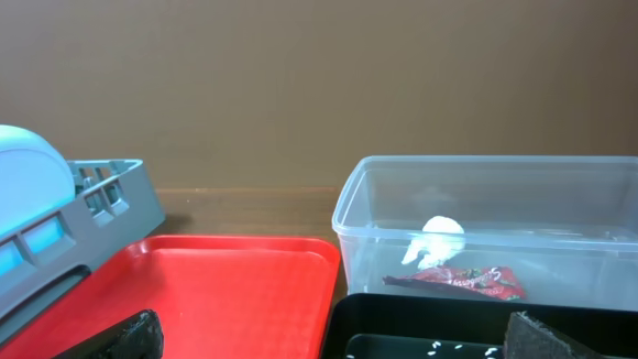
**Question:** You're trying to reach the black tray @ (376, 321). Move left or right?
**Answer:** right

**Question:** How far past the fingertips, in the pointing direction, is the black tray? (Unit: meters)
**Answer:** 0.176 m

